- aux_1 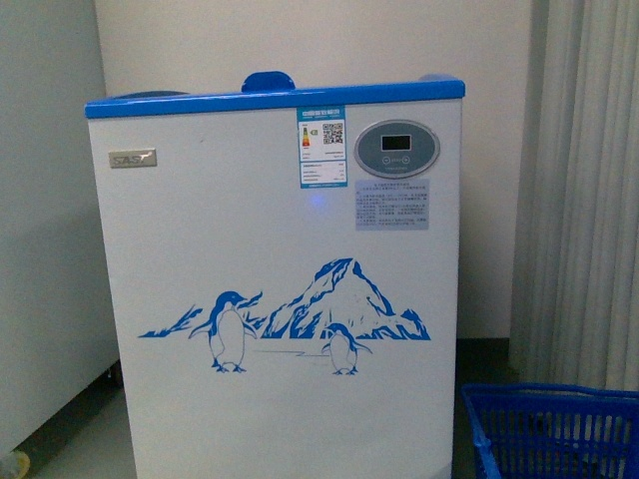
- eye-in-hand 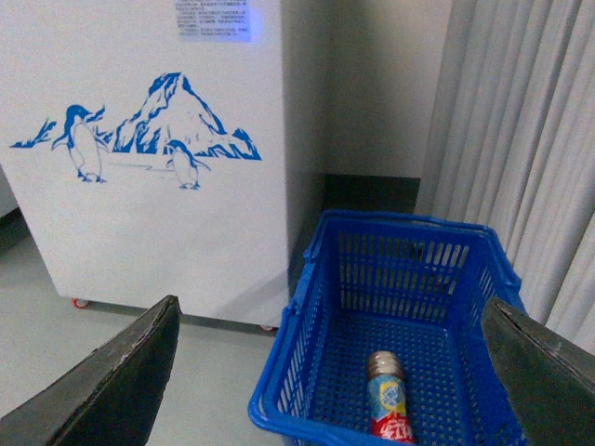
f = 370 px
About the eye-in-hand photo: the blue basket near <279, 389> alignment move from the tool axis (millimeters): left: 29 and down: 298
